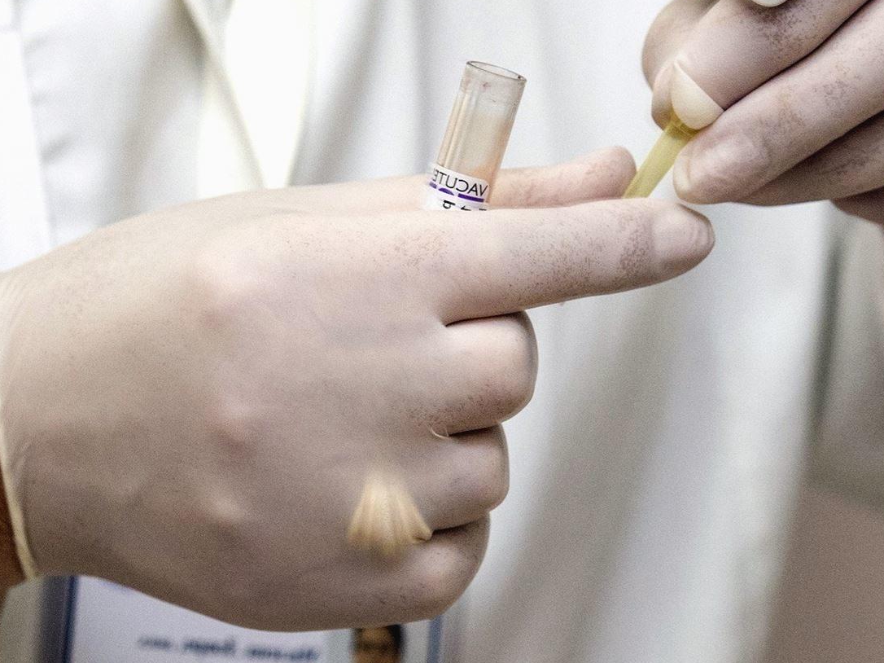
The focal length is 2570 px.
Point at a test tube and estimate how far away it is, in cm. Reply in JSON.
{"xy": [474, 139], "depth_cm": 59.0}
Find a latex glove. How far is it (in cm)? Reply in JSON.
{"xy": [293, 385], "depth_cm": 58.0}
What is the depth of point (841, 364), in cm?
82.5
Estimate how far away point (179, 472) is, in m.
0.588
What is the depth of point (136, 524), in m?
0.597
